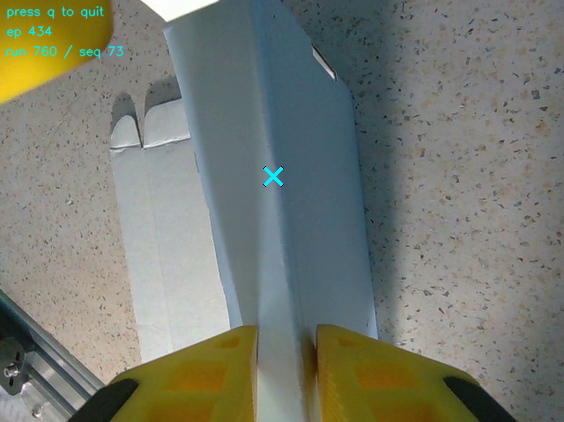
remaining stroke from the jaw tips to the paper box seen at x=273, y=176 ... 11 millimeters
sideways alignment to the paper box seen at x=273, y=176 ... 4 millimeters to the left
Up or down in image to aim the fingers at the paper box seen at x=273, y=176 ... Up
